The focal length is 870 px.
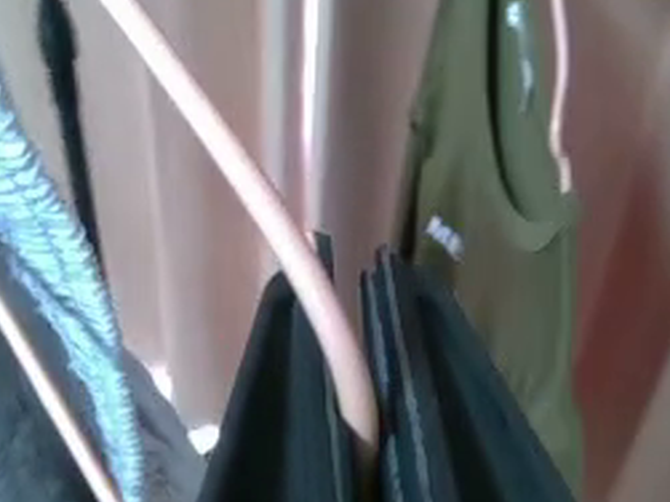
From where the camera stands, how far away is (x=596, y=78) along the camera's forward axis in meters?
0.631

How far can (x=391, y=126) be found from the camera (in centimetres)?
74.7

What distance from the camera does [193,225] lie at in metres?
0.998

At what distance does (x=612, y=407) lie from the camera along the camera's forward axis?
80.8cm

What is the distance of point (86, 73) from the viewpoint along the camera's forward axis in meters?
0.951

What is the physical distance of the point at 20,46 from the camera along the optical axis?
1.005 metres

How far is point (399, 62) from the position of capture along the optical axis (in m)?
0.710

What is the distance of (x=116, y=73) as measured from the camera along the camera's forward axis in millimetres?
927
